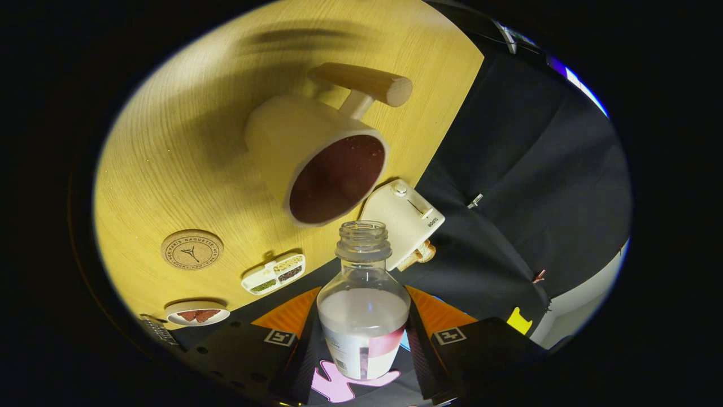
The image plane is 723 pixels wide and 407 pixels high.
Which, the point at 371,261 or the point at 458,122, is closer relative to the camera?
the point at 371,261

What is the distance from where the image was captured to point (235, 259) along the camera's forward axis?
239 mm

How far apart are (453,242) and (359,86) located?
918 mm

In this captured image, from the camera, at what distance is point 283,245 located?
32.3 centimetres

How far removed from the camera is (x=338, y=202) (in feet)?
0.452

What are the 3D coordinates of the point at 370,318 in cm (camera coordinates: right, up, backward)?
(0.2, -6.9, -8.7)

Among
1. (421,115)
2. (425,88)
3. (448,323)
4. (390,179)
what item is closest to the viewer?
(448,323)

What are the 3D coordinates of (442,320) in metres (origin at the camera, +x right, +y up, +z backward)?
(0.043, -0.072, -0.081)

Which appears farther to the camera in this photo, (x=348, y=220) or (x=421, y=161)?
(x=421, y=161)

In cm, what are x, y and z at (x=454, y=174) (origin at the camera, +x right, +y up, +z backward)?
(52.8, 24.9, -100.1)

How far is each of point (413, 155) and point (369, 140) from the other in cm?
37.8

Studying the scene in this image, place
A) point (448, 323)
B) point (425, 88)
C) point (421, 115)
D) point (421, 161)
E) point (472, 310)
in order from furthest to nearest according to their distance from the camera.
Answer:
point (472, 310), point (421, 161), point (421, 115), point (425, 88), point (448, 323)

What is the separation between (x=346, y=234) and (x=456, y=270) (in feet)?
2.702

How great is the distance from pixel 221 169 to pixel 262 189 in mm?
68

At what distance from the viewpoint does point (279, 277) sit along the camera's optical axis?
14.04 inches

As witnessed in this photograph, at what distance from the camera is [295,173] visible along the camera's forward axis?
7.2 cm

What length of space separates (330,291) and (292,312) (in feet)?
0.101

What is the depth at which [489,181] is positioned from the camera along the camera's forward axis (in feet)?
2.805

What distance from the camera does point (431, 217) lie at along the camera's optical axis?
0.378 metres

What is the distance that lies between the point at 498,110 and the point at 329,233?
3.452 ft

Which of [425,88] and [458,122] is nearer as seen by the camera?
[425,88]

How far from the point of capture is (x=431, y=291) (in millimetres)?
653

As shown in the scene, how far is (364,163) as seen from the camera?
0.135 m
